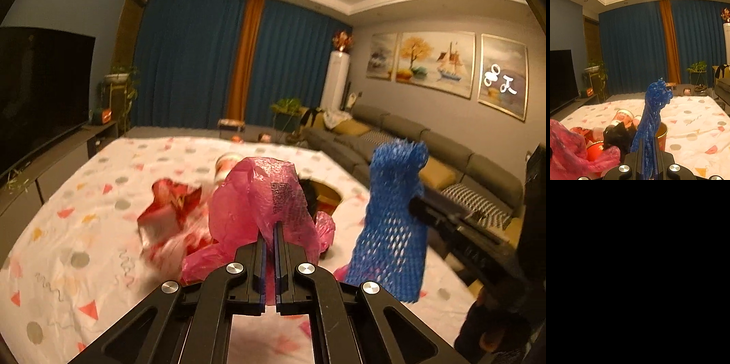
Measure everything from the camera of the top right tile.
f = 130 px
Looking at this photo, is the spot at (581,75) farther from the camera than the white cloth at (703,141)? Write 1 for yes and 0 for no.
1

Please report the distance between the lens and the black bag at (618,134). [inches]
8.8 in

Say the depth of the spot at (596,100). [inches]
89.1 in

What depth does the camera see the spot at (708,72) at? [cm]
303.3 cm

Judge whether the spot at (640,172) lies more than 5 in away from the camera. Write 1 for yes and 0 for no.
0

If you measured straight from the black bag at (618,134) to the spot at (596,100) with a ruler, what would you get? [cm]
216.9 cm

